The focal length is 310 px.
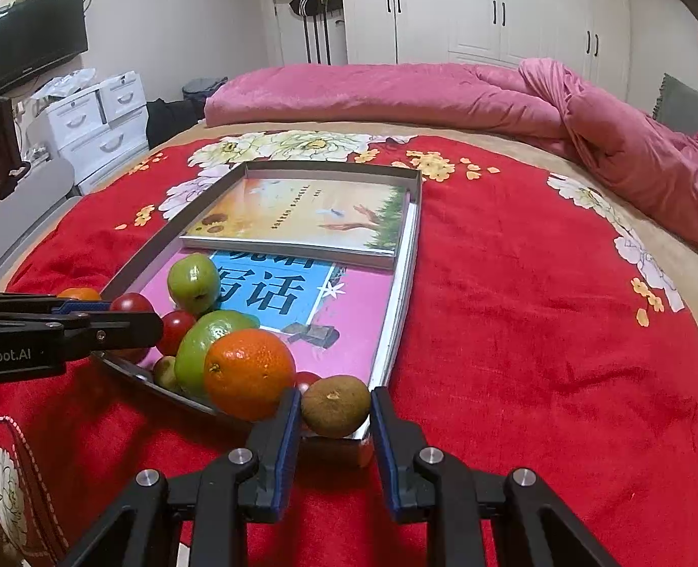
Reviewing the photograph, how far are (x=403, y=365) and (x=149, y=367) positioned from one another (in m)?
0.168

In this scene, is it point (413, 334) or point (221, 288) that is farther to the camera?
point (221, 288)

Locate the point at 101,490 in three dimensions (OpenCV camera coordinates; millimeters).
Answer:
(-150, 119, 109)

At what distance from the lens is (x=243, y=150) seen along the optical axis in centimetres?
45.8

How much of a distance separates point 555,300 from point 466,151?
300 mm

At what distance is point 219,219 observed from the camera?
0.965 ft

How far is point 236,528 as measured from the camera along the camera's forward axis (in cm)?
4.6

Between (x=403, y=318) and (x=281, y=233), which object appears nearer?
(x=403, y=318)

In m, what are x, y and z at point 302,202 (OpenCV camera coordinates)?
(-0.048, -0.085, 0.315)

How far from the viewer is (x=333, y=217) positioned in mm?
289

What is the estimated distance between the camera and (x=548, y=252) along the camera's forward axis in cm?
24.4

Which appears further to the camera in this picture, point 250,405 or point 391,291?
point 391,291

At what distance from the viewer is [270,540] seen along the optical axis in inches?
4.09

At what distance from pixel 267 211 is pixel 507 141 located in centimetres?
55.1

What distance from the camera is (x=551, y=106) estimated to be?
1.736 feet

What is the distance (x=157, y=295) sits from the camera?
0.229m

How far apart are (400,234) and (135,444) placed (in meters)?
0.254

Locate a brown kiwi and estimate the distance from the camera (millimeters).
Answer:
(336, 405), 105 millimeters
